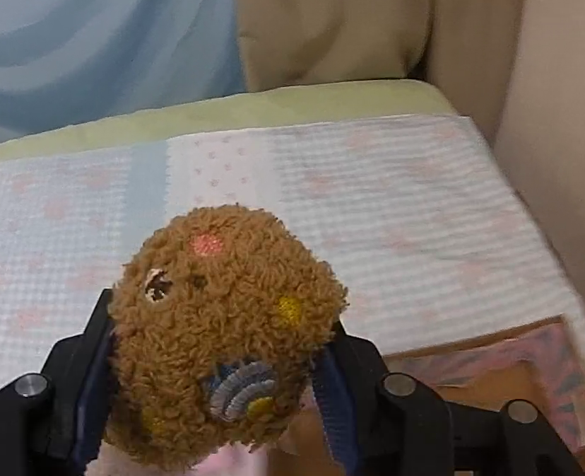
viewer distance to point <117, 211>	62.7 cm
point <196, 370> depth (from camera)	9.1 cm
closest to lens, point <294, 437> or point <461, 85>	point <294, 437>
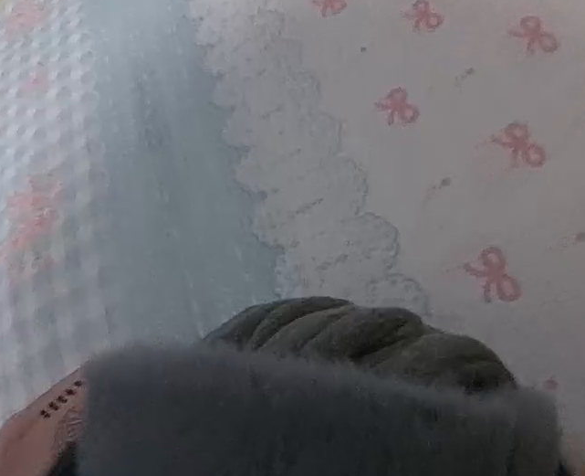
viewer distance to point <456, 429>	7.8 cm
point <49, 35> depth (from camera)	31.5 cm
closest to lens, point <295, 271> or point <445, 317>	point <445, 317>
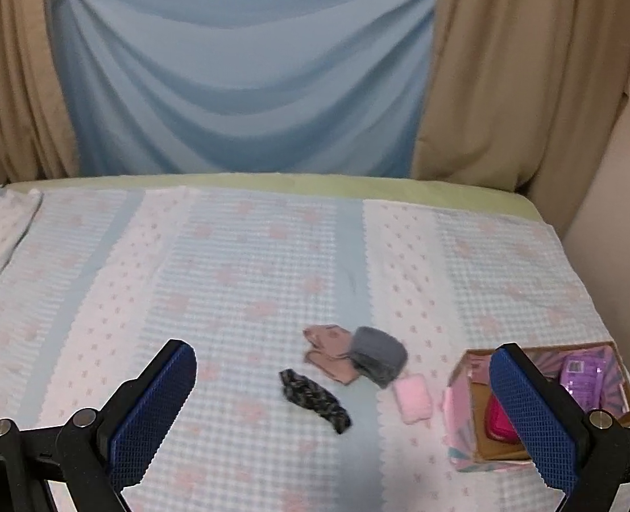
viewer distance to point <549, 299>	64.7 cm
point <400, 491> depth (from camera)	40.2 cm
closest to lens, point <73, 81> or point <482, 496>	point <482, 496>
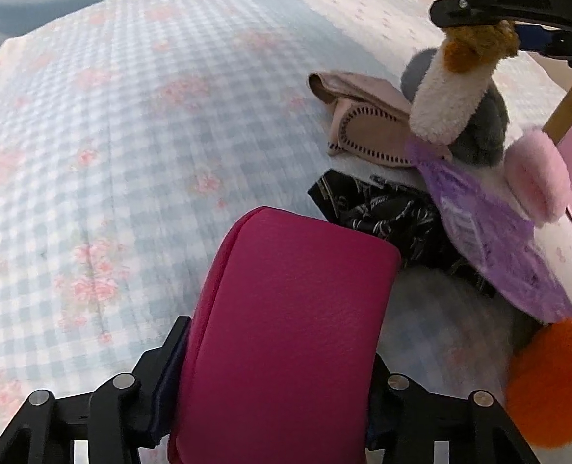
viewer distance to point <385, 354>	13.4 cm
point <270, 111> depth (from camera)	21.1 cm
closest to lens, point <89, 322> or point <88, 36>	point <89, 322>
